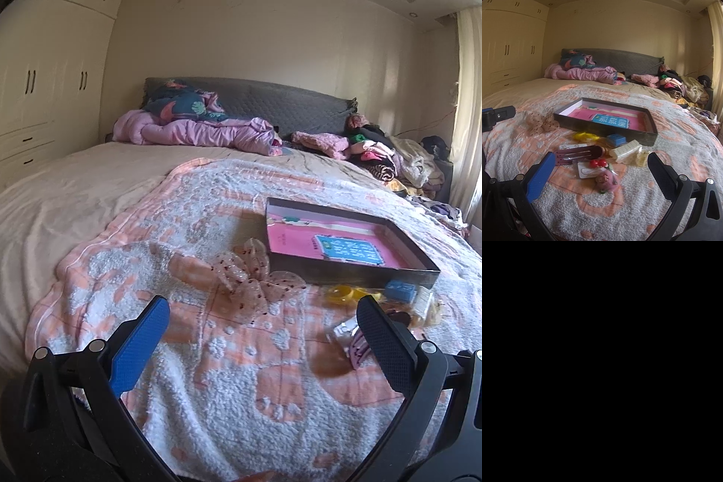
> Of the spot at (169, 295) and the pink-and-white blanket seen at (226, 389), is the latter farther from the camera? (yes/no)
no
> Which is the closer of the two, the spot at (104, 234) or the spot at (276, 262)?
the spot at (276, 262)
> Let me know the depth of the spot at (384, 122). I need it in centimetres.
195.5 cm
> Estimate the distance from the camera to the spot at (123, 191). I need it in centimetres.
53.6 cm
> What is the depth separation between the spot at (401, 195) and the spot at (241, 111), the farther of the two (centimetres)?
45.4 cm
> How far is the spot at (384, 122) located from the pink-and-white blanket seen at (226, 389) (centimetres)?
282.8 cm
